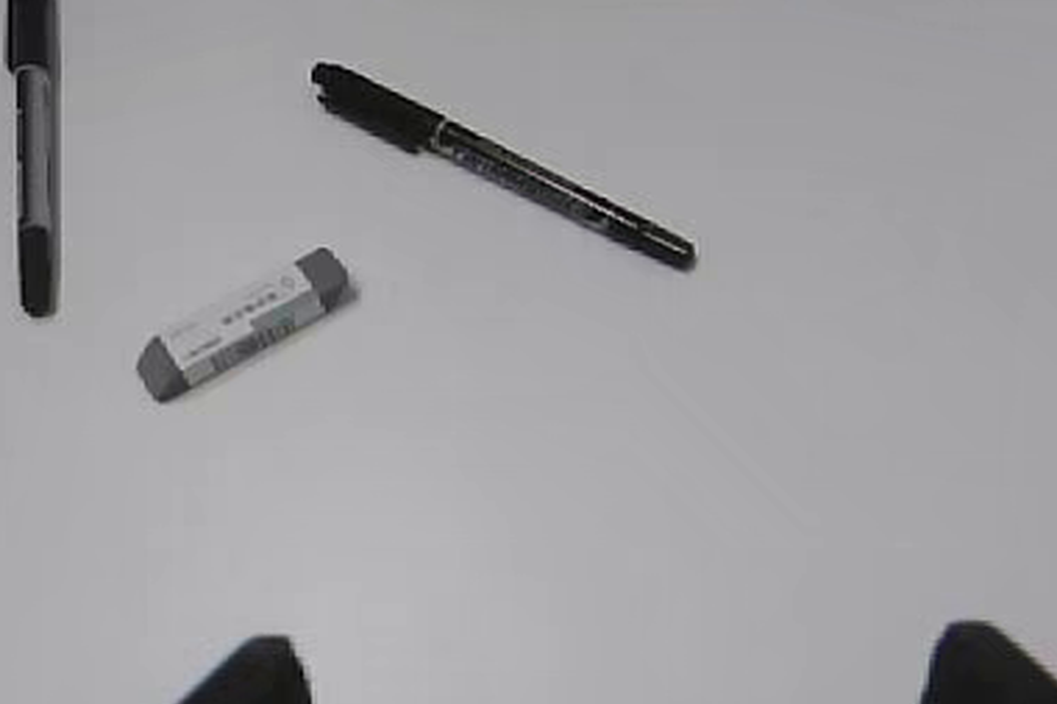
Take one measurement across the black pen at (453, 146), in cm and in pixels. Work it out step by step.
Actual size ≈ 13.6 cm
Opposite edges: (315, 80), (694, 263)
Size in pixels = √((694 − 315)² + (263 − 80)²) = 421 px
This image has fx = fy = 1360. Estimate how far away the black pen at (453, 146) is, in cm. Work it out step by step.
Depth = focal length × actual size / size in pixels = 1360 × 13.6 / 421 = 43.9 cm
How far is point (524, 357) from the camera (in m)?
0.395
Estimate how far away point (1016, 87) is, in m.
0.437
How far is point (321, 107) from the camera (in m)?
0.440
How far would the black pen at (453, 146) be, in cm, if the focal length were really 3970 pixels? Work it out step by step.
Depth = focal length × actual size / size in pixels = 3970 × 13.6 / 421 = 128.2 cm
